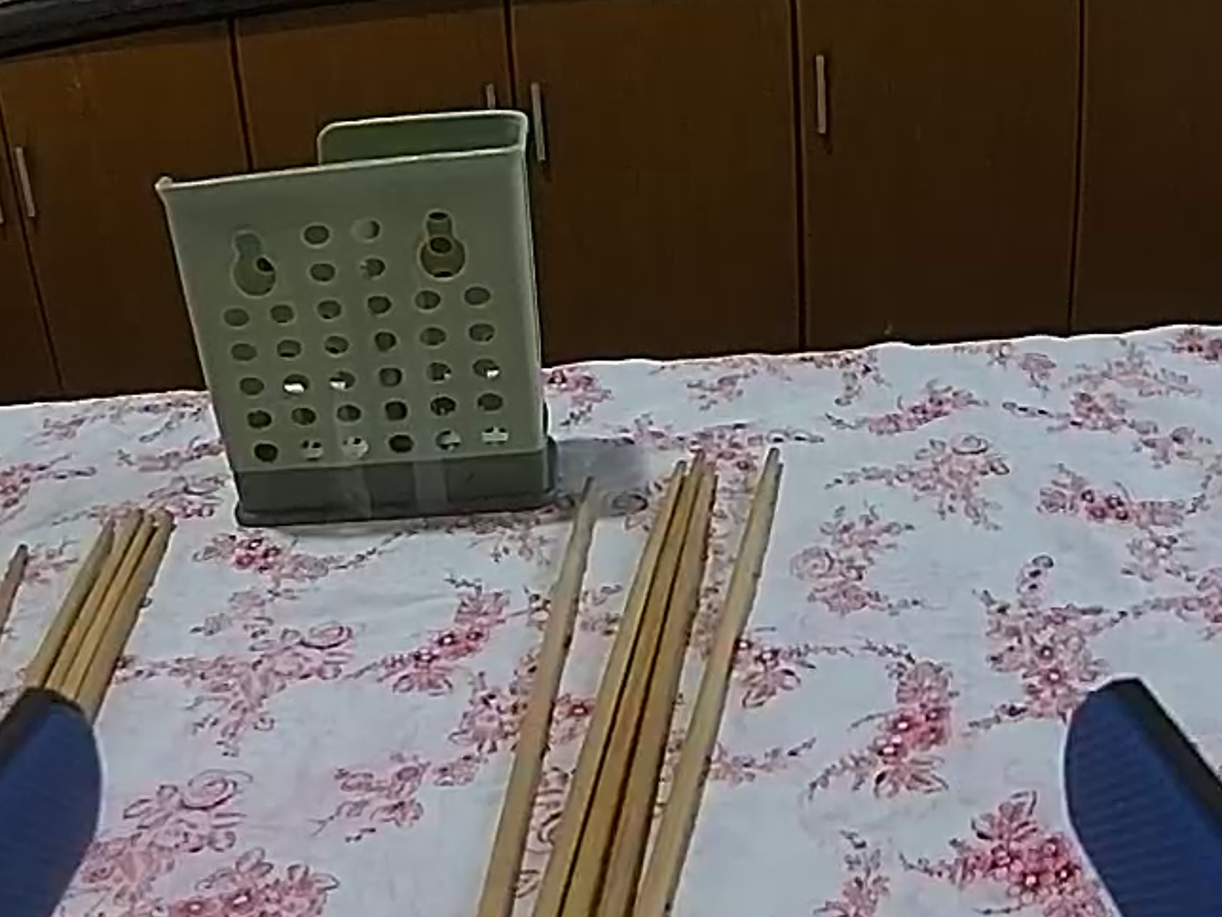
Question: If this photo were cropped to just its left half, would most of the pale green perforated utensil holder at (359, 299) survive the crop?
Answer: yes

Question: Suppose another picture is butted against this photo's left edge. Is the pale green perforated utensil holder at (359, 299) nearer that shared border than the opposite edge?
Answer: yes

